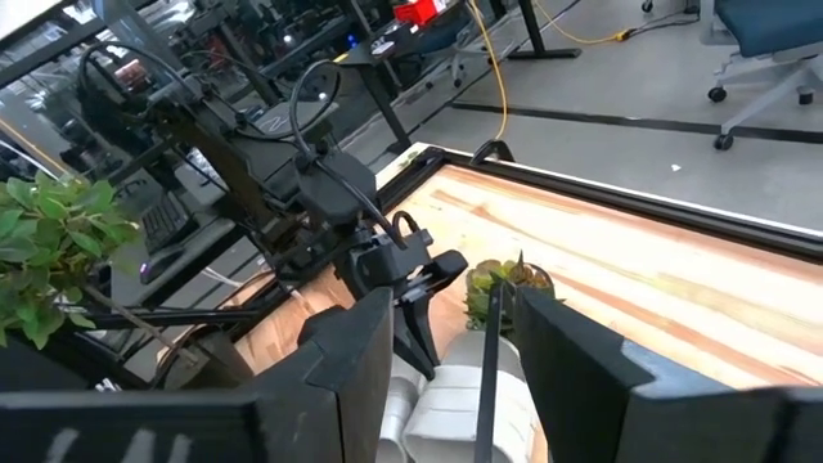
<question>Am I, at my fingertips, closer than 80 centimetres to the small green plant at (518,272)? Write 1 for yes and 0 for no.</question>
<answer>1</answer>
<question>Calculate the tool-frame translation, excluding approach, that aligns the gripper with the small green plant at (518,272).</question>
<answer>right 9.9 centimetres, down 14.8 centimetres</answer>
